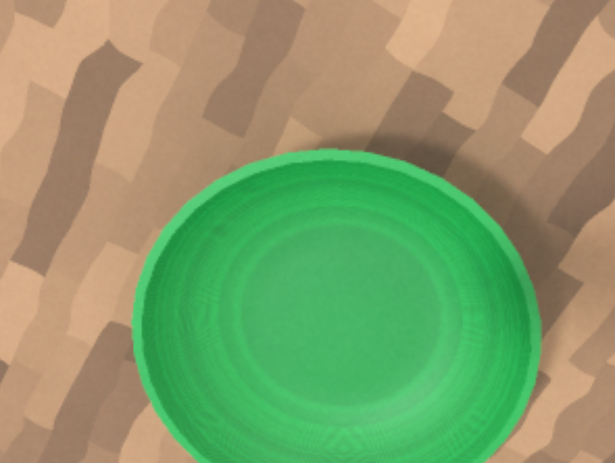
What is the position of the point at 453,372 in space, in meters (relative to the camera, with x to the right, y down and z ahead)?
(0.051, 0.049, 0.246)

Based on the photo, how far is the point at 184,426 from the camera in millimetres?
244

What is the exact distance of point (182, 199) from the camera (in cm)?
24.5

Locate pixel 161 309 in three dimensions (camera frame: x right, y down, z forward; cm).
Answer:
(-4.6, 2.5, 23.6)

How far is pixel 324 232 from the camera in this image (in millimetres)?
239

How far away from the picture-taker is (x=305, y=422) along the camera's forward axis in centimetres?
26.0

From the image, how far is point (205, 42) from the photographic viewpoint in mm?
229

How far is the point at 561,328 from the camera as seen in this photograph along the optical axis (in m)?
0.245

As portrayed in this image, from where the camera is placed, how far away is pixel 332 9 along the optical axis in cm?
22.1

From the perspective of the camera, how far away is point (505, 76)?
0.221m

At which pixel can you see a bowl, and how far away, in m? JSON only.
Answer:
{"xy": [334, 322], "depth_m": 0.249}
